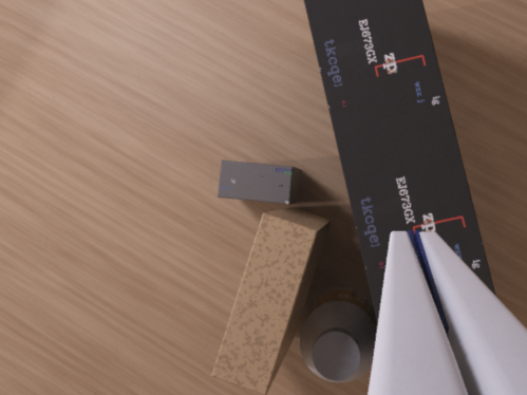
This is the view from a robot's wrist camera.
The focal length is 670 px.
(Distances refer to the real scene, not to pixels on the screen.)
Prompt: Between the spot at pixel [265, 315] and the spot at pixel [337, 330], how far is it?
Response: 61 mm

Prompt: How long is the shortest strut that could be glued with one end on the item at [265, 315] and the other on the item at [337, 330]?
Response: 6 mm

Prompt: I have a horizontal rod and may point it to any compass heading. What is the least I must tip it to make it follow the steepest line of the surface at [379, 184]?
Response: 0°

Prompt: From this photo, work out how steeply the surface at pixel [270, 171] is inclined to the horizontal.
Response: 1°

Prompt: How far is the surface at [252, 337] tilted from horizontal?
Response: 0°

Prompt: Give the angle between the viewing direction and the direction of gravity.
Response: 9°

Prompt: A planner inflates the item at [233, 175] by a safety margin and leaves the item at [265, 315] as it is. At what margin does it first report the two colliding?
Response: 4 mm

